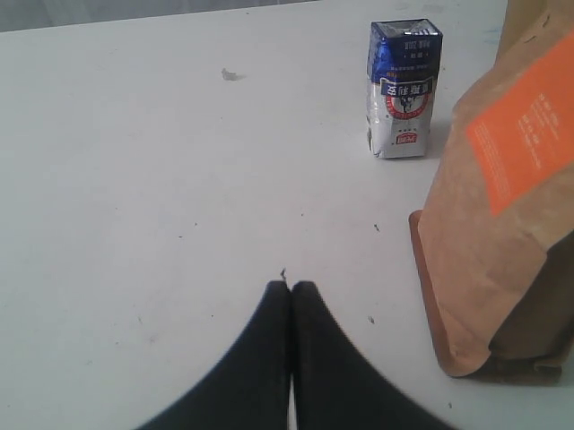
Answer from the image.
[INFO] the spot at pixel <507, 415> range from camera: 21.0 cm
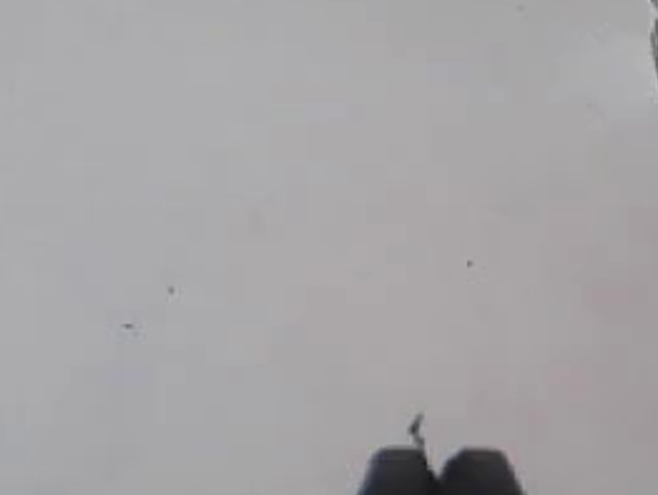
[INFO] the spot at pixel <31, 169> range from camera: 37.2 cm
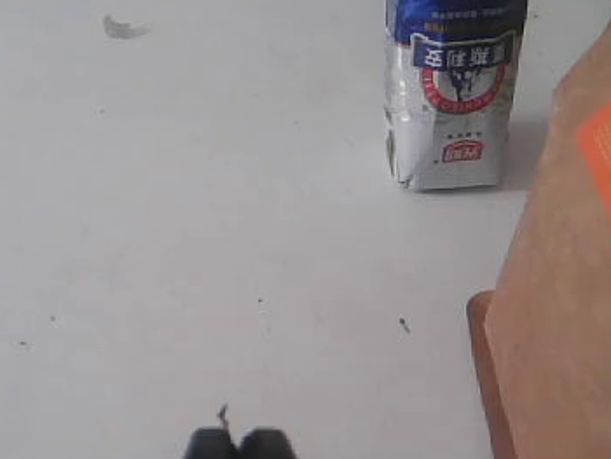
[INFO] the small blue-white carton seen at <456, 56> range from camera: 34.1 cm
